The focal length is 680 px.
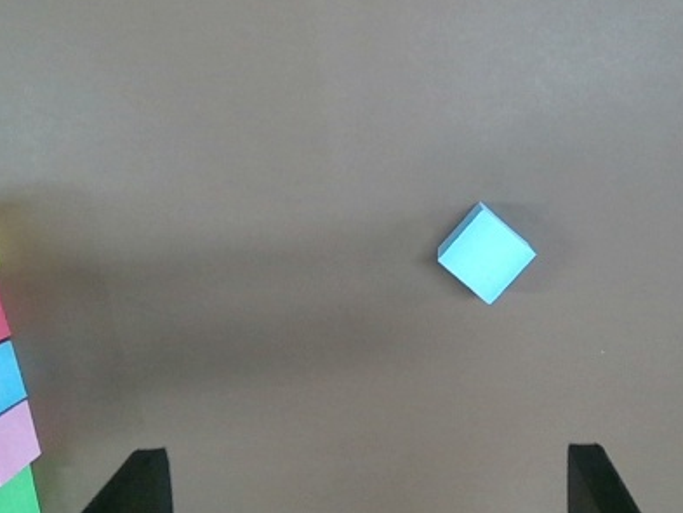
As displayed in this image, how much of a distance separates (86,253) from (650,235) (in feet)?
1.776

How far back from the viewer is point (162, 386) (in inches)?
27.64

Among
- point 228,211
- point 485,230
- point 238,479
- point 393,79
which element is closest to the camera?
point 485,230

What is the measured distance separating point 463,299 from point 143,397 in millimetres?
336

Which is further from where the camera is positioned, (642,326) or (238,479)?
(238,479)

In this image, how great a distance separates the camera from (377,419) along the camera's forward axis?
67.2cm

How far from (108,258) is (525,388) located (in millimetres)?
425

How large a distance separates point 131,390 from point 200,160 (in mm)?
244

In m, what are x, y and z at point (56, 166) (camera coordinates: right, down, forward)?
(-0.273, -0.088, 0.675)

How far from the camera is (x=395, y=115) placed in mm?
612

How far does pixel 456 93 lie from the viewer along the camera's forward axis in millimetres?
599

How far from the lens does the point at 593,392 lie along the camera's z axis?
631 millimetres

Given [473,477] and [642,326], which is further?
[473,477]

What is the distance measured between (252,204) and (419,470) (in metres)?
0.308

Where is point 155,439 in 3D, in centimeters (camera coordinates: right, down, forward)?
(-18.6, 18.3, 71.4)

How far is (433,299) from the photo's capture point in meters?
0.639

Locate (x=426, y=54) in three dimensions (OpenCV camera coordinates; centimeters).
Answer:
(7.7, -18.3, 59.6)

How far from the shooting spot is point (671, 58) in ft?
1.840

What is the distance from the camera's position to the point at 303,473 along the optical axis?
69.6cm

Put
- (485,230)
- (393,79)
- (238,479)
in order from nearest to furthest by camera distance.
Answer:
(485,230) → (393,79) → (238,479)

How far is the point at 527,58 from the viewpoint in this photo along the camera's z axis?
58.2cm

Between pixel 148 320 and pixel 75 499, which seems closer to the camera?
pixel 148 320

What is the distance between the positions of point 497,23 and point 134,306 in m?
0.441
